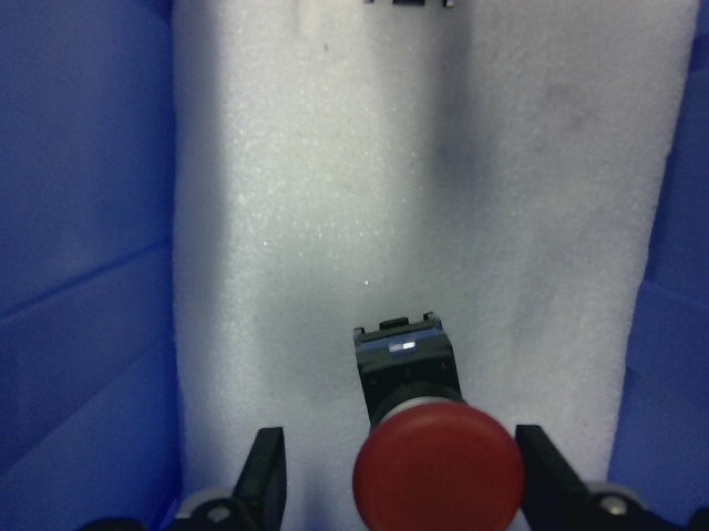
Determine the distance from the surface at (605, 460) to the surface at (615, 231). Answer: 3.5 in
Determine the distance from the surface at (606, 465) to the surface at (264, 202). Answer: 6.4 in
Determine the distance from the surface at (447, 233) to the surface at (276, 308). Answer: 2.5 in
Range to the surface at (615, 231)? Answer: 7.0 in
